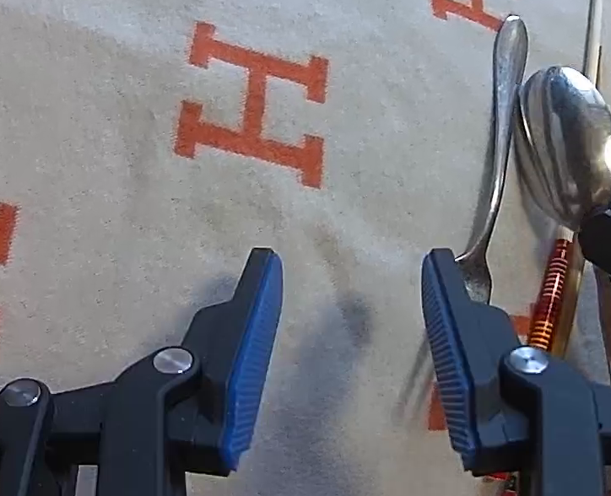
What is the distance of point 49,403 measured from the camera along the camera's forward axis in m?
0.079

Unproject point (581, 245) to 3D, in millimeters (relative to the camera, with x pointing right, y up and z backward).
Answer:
(93, -3, -159)

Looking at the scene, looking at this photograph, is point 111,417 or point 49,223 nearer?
point 111,417

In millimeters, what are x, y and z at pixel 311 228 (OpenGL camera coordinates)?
(2, 6, -155)

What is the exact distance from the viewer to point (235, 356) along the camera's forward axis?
0.297 feet

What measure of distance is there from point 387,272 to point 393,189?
27 mm

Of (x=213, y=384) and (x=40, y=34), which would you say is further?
(x=40, y=34)

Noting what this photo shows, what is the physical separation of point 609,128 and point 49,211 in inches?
7.53

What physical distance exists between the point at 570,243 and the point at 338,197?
95mm

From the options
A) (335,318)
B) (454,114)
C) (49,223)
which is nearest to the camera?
(49,223)

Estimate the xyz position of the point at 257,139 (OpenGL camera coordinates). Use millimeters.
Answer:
(-15, 32, -154)

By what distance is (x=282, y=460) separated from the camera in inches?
5.62

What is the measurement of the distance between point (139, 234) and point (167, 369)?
6.2 cm

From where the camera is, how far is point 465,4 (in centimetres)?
18.7

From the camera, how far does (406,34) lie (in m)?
0.175

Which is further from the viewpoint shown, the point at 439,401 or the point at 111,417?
the point at 439,401

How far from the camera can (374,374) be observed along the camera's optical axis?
0.506 ft

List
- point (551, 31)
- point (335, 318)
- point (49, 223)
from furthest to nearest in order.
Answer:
point (551, 31)
point (335, 318)
point (49, 223)

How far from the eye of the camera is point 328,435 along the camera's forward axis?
148mm

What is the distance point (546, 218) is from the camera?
7.17 inches

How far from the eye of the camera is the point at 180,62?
0.149 meters

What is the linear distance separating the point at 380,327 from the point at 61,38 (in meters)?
0.132

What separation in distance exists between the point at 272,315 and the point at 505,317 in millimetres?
49
